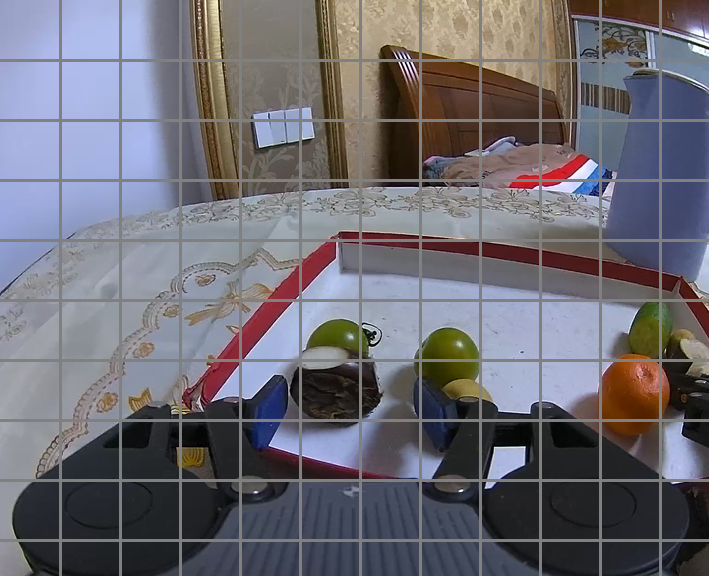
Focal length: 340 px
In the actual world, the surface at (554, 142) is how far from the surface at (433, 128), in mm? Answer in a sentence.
The surface at (433, 128) lies at a distance from the surface at (554, 142) of about 1381 millimetres.
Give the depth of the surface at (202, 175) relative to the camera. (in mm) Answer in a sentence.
Relative to the camera, the surface at (202, 175) sits at a depth of 768 millimetres.
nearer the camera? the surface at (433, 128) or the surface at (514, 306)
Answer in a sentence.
In the comparison between the surface at (433, 128) and the surface at (514, 306), the closer to the camera is the surface at (514, 306).
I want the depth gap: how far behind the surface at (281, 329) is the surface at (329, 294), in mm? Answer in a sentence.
Relative to the camera, the surface at (329, 294) is deeper than the surface at (281, 329) by 52 millimetres.
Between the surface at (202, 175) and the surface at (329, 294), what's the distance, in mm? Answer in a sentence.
The straight-line distance between the surface at (202, 175) and the surface at (329, 294) is 681 millimetres.
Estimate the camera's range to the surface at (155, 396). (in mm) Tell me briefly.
The surface at (155, 396) is at a depth of 181 millimetres.
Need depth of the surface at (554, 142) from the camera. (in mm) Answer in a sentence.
The camera is separated from the surface at (554, 142) by 1869 millimetres.
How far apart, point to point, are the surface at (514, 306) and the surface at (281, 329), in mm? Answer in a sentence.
The surface at (514, 306) and the surface at (281, 329) sit about 166 millimetres from each other.
